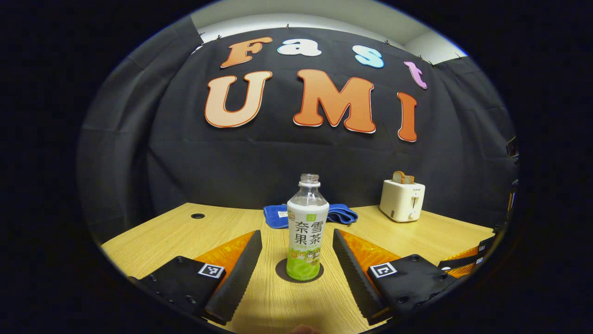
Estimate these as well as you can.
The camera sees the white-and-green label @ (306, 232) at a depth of 16.8 centimetres.
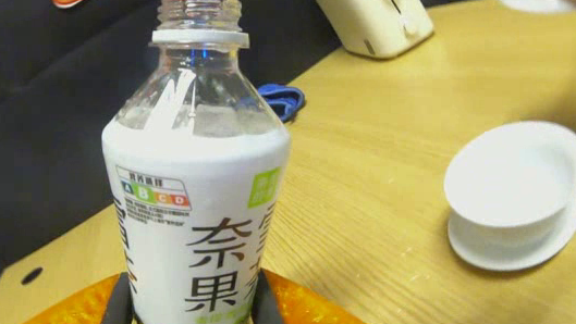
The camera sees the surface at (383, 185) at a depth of 29.1 centimetres.
